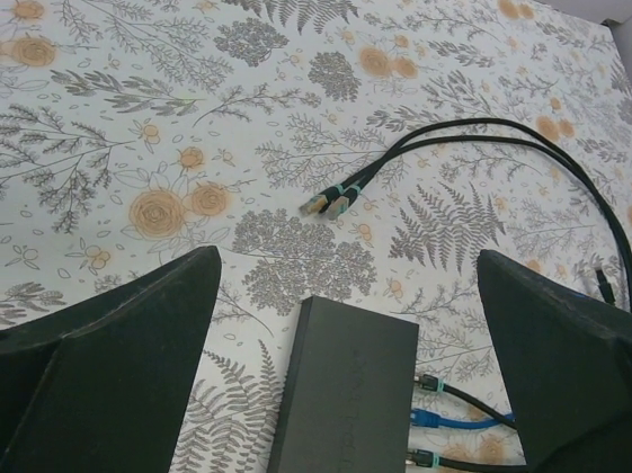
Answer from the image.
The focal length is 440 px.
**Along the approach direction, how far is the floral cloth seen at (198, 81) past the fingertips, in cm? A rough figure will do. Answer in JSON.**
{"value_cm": 26}

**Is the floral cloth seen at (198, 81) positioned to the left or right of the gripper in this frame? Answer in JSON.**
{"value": "left"}

